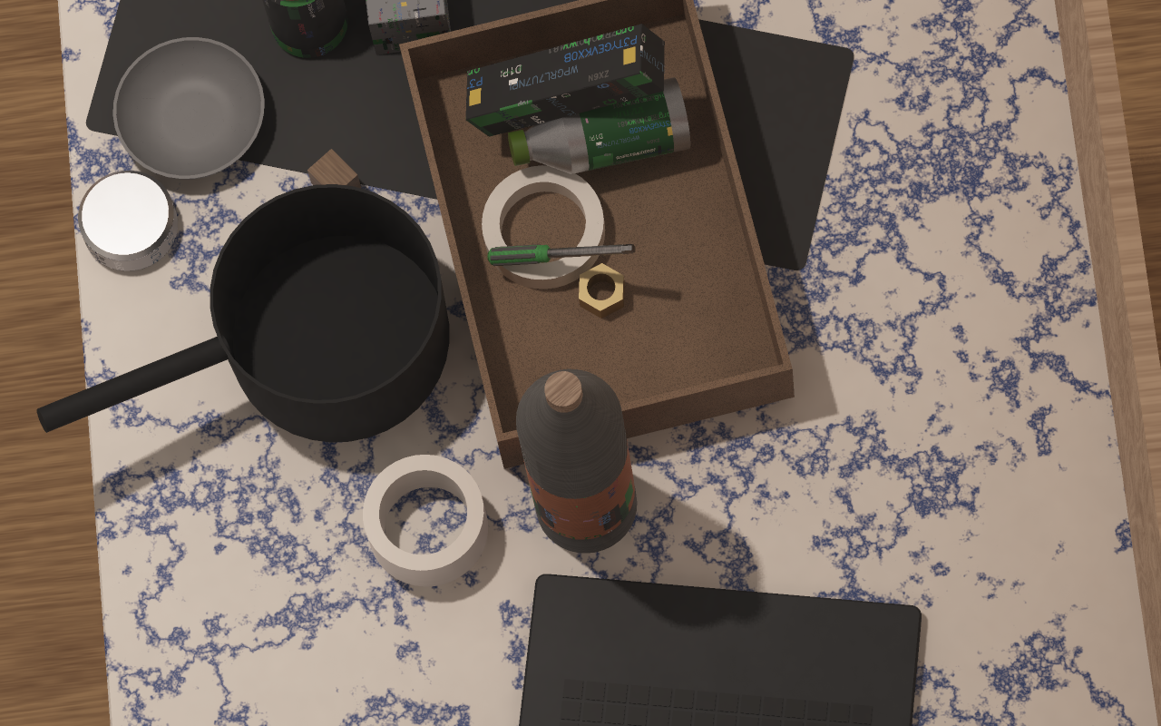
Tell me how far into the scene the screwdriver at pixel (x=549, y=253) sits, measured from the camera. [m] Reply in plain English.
Along the camera's viewing axis, the screwdriver at pixel (x=549, y=253) is 4.5 m out.
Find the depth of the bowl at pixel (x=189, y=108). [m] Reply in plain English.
The bowl at pixel (x=189, y=108) sits 4.6 m from the camera.
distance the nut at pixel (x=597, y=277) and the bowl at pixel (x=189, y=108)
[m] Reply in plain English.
Taking depth into account, the nut at pixel (x=597, y=277) and the bowl at pixel (x=189, y=108) are 0.4 m apart.
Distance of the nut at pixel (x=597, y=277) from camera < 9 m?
Yes.
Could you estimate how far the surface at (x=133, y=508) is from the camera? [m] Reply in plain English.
The distance from the camera to the surface at (x=133, y=508) comes out to 4.5 m.
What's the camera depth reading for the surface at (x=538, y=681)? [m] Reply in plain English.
The camera sees the surface at (x=538, y=681) at a depth of 4.4 m.
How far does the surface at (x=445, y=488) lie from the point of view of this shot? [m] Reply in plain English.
The surface at (x=445, y=488) sits 4.5 m from the camera.
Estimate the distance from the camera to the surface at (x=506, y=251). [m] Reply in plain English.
The estimated depth of the surface at (x=506, y=251) from the camera is 4.5 m.
